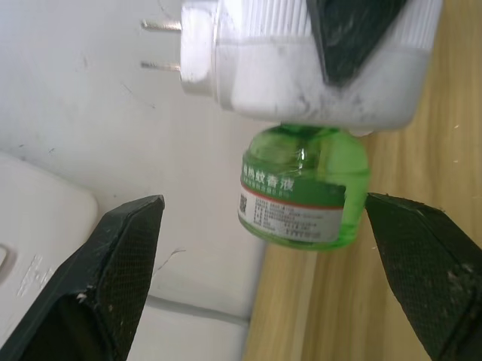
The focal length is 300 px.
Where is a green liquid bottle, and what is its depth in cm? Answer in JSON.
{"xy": [300, 188], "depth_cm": 8.6}
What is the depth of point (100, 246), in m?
0.066
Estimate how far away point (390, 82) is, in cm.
6.2
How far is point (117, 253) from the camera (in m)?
0.065
